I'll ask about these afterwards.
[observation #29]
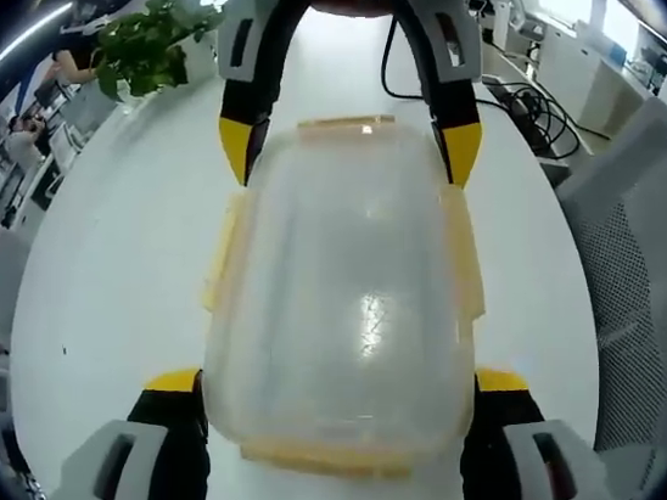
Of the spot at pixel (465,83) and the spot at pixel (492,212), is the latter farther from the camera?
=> Yes
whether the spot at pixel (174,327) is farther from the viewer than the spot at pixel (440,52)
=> Yes
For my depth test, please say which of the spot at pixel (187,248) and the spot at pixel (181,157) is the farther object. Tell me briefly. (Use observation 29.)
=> Probably the spot at pixel (181,157).
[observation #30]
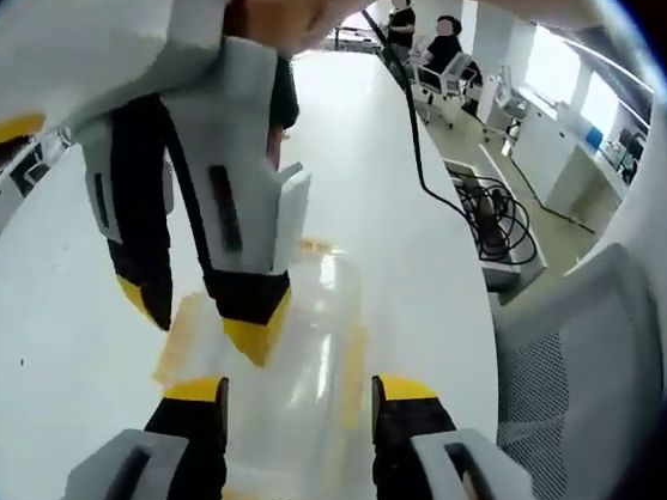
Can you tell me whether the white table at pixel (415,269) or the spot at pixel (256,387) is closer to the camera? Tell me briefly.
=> Pretty sure it's the spot at pixel (256,387).
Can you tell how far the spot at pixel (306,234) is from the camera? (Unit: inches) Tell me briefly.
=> Somewhere near 11.1 in.
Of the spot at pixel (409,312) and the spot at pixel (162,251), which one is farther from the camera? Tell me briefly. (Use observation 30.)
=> My answer is the spot at pixel (409,312).
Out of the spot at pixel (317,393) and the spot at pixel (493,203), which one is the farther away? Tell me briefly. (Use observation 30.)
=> It's the spot at pixel (493,203).
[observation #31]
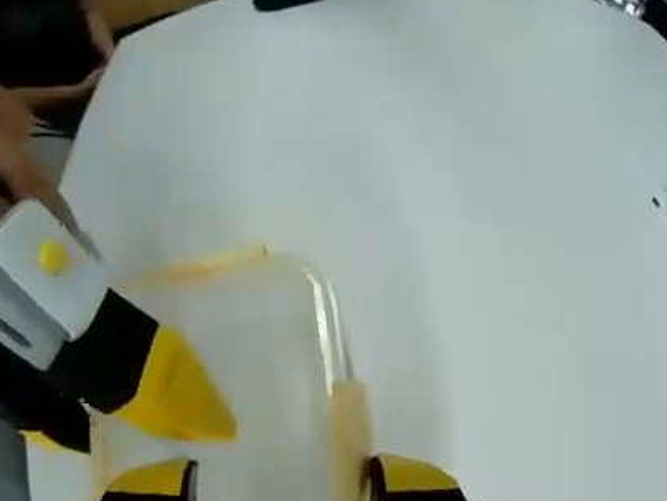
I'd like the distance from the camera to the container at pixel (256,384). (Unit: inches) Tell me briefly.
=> Somewhere near 7.4 in.
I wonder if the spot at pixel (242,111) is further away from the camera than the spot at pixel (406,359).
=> Yes
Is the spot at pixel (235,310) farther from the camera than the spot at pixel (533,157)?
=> No
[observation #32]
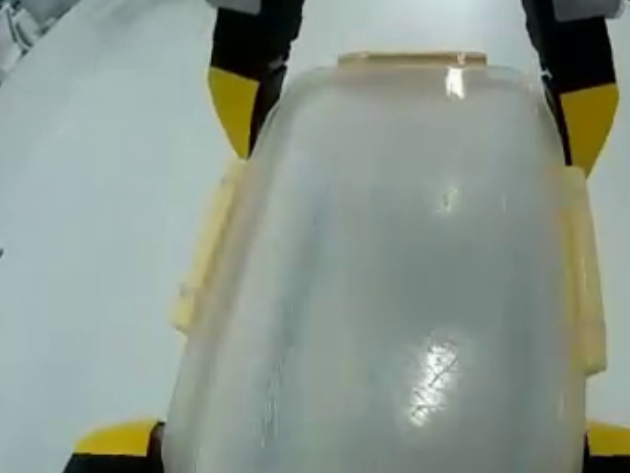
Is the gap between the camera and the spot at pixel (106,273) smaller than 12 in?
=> Yes
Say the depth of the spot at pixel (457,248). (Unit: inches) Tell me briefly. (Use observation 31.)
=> Roughly 8.5 in from the viewpoint.
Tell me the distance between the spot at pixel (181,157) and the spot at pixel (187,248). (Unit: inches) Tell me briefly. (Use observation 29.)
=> My estimate is 6.7 in.
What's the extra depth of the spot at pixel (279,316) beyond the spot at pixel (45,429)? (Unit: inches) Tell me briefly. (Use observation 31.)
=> I'd say 4.6 in.
